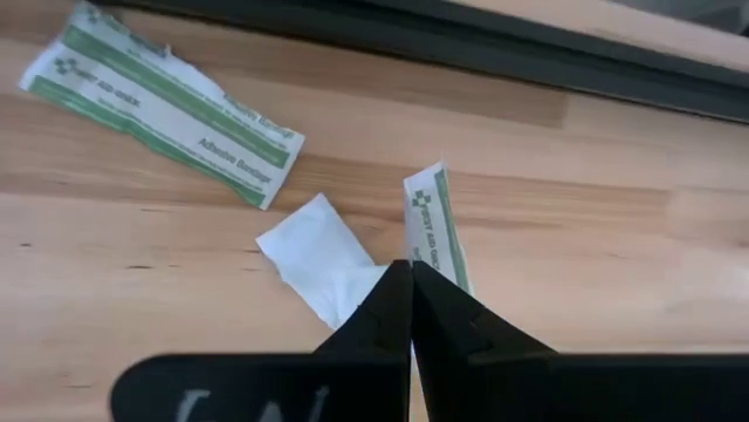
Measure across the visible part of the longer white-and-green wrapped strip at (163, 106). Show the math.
Real size ≈ 3.2 cm
Edge pixels: (145, 144), (185, 64)
Apparent size = √((185 − 145)² + (144 − 64)²) = 89 px
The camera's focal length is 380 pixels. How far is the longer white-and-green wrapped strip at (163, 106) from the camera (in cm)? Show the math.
Distance from the camera = focal length × real size ÷ apparent size = 380 × 3.2 ÷ 89 = 13.7 cm
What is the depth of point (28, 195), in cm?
12.9
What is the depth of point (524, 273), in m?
0.18
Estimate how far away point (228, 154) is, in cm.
13.9
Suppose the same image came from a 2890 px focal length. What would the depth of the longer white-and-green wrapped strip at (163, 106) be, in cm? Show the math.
Distance from the camera = focal length × real size ÷ apparent size = 2890 × 3.2 ÷ 89 = 103.9 cm
